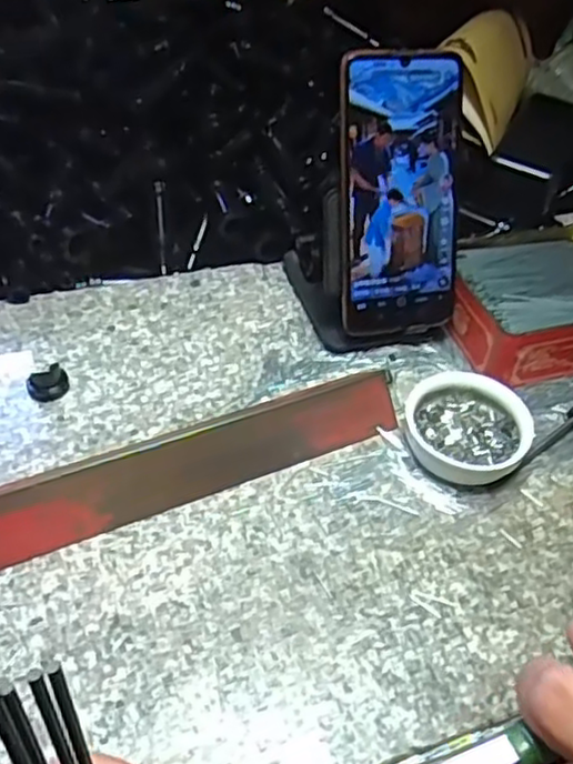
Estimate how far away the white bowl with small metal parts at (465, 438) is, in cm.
44.2
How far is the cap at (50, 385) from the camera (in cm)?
45.1
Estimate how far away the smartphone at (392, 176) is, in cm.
46.5
